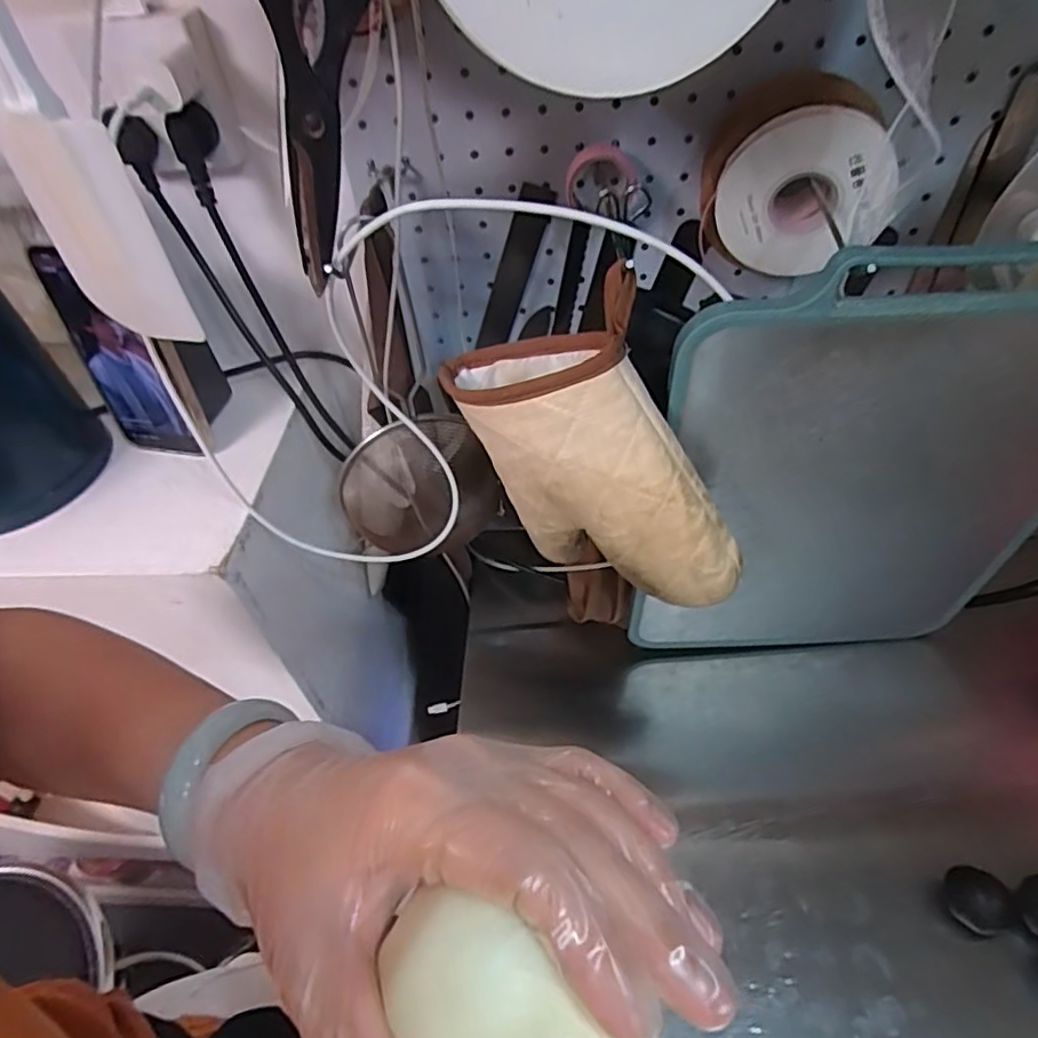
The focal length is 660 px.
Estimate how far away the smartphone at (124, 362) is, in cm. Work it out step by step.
Edges: (53, 248), (159, 449)
Real size across the line of sight: about 16.5 cm
Size in the image = sqrt((159 - 53)^2 + (449 - 248)^2) = 227 px
Distance from the camera = focal length * real size / size in the image = 660 * 16.5 / 227 = 48.0 cm
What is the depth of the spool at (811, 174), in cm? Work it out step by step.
Edges: (798, 70), (798, 277)
Real size across the line of sight: about 13.0 cm
Size in the image = 277 - 70 = 207 px
Distance from the camera = focal length * real size / size in the image = 660 * 13.0 / 207 = 41.4 cm
